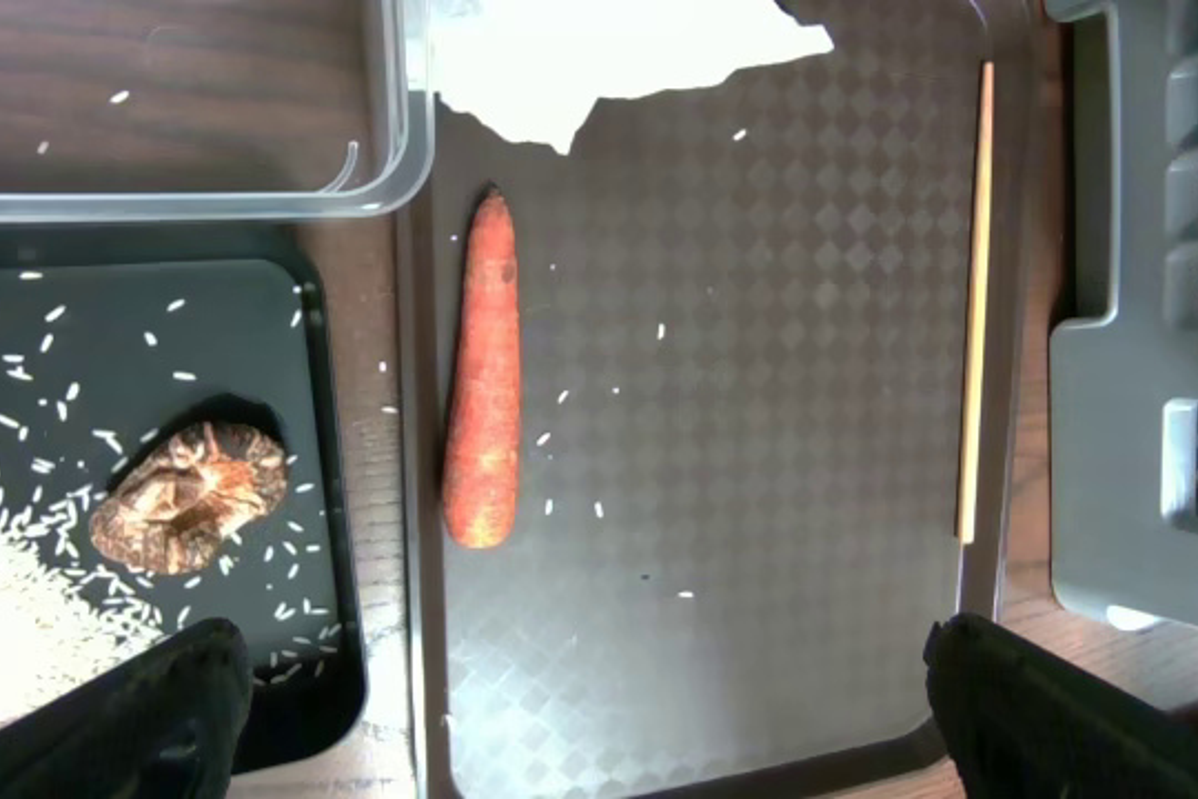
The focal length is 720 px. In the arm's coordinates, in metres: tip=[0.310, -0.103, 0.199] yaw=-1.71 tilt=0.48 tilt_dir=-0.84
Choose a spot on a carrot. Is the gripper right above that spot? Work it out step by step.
Carrot: at (484, 380)
Where the gripper would land: (430, 436)
Offset right in the picture ≈ 0.019 m
Offset up in the picture ≈ 0.023 m
Picture right, in the arm's axes = (cos(yaw), sin(yaw)) = (cos(-1.71), sin(-1.71)) = (-0.139, -0.990)
Picture up, in the arm's axes = (-sin(yaw), cos(yaw)) = (0.990, -0.139)
Move = offset right × picture right + offset up × picture up = 0.019 × (-0.139, -0.990) + 0.023 × (0.990, -0.139) = (0.020, -0.022) m
Goal = tip + move = (0.310, -0.103) + (0.020, -0.022) = (0.330, -0.125) m
Distance to move = √(0.020² + (-0.022)²) = 0.030 m
Lined up (within 0.02 m)? 0.030 ≥ 0.02, so no
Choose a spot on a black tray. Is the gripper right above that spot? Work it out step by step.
Black tray: at (311, 354)
Where the gripper would land: (430, 436)
Offset right in the picture ≈ -0.044 m
Offset up in the picture ≈ 0.032 m
Picture right, in the arm's axes = (cos(yaw), sin(yaw)) = (cos(-1.71), sin(-1.71)) = (-0.139, -0.990)
Picture up, in the arm's axes = (-sin(yaw), cos(yaw)) = (0.990, -0.139)
Move = offset right × picture right + offset up × picture up = -0.044 × (-0.139, -0.990) + 0.032 × (0.990, -0.139) = (0.038, 0.039) m
Goal = tip + move = (0.310, -0.103) + (0.038, 0.039) = (0.348, -0.064) m
Distance to move = √(0.038² + 0.039²) = 0.054 m
Lined up (within 0.02 m)? 0.054 ≥ 0.02, so no
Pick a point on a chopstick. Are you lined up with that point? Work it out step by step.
Chopstick: at (977, 289)
Where the gripper would land: (430, 436)
Offset right in the picture ≈ 0.272 m
Offset up in the picture ≈ 0.066 m
Picture right, in the arm's axes = (cos(yaw), sin(yaw)) = (cos(-1.71), sin(-1.71)) = (-0.139, -0.990)
Picture up, in the arm's axes = (-sin(yaw), cos(yaw)) = (0.990, -0.139)
Move = offset right × picture right + offset up × picture up = 0.272 × (-0.139, -0.990) + 0.066 × (0.990, -0.139) = (0.028, -0.278) m
Goal = tip + move = (0.310, -0.103) + (0.028, -0.278) = (0.338, -0.381) m
Distance to move = √(0.028² + (-0.278)²) = 0.279 m
Lined up (within 0.02 m)? 0.279 ≥ 0.02, so no
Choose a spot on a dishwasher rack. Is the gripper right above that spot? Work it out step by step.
Dishwasher rack: at (1141, 380)
Where the gripper would land: (430, 436)
Offset right in the picture ≈ 0.334 m
Offset up in the picture ≈ 0.023 m
Picture right, in the arm's axes = (cos(yaw), sin(yaw)) = (cos(-1.71), sin(-1.71)) = (-0.139, -0.990)
Picture up, in the arm's axes = (-sin(yaw), cos(yaw)) = (0.990, -0.139)
Move = offset right × picture right + offset up × picture up = 0.334 × (-0.139, -0.990) + 0.023 × (0.990, -0.139) = (-0.024, -0.334) m
Goal = tip + move = (0.310, -0.103) + (-0.024, -0.334) = (0.286, -0.437) m
Distance to move = √((-0.024)² + (-0.334)²) = 0.335 m
Lined up (within 0.02 m)? 0.335 ≥ 0.02, so no
